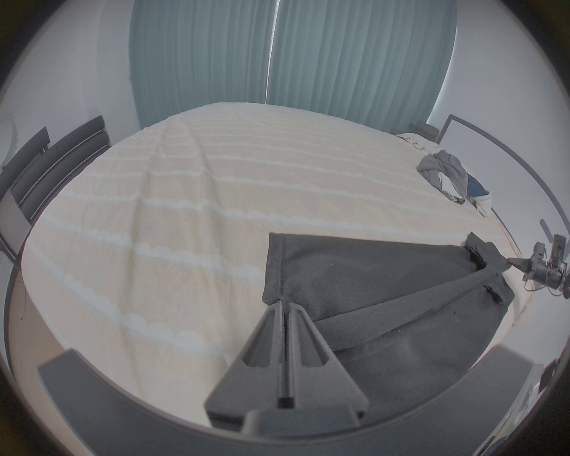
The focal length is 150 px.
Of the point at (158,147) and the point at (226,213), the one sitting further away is the point at (158,147).
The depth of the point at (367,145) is fifty-three centimetres.
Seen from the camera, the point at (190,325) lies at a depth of ten centimetres.
